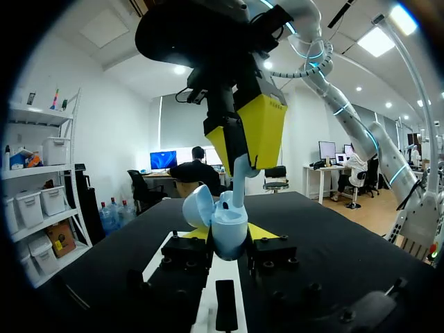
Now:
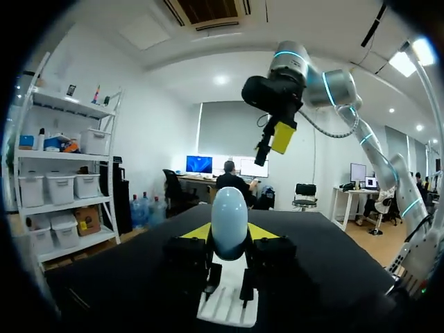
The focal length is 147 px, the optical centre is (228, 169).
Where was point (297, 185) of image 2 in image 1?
[266, 168]
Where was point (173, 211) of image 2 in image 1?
[141, 211]
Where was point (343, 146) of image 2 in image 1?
[310, 124]
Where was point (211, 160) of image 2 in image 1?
[175, 154]
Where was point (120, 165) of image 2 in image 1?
[84, 172]
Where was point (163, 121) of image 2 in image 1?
[123, 119]
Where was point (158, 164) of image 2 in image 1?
[122, 165]
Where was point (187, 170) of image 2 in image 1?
[152, 167]
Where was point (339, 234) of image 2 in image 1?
[325, 211]
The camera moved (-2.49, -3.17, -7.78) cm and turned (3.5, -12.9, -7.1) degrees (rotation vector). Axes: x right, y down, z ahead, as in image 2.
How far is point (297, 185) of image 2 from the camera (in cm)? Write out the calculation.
Same point in image 1: (266, 168)
Lens distortion: too large to triangulate
Depth by eye ≈ 196.3 cm
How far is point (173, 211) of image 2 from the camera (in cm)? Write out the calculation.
Same point in image 1: (141, 211)
Lens distortion: too large to triangulate
Depth by eye ≈ 256.8 cm
